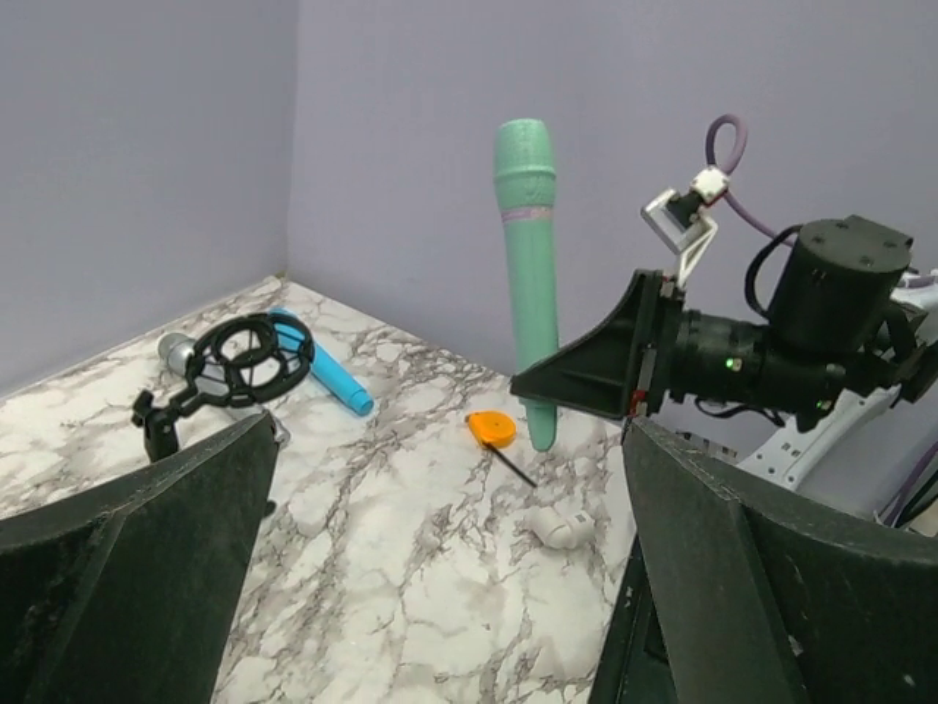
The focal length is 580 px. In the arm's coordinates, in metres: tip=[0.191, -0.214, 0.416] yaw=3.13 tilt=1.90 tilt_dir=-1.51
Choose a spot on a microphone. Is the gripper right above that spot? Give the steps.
Microphone: at (528, 263)
Going straight down, the gripper lands: below the image
Gap right in the image ≈ 0.055 m
Gap up in the image ≈ 0.261 m
Image right, in the arm's axes = (cos(yaw), sin(yaw)) = (cos(3.13), sin(3.13)) = (-1.000, 0.012)
Image up, in the arm's axes = (-sin(yaw), cos(yaw)) = (-0.012, -1.000)
Move = gap right * image right + gap up * image up = 0.055 * (-1.000, 0.012) + 0.261 * (-0.012, -1.000) = (-0.058, -0.260) m
New position = tip + move = (0.191, -0.214) + (-0.058, -0.260) = (0.133, -0.474) m
Distance to move = sqrt((-0.058)^2 + (-0.260)^2) = 0.266 m
Lined up (within 0.02 m)? 0.266 >= 0.02, so no
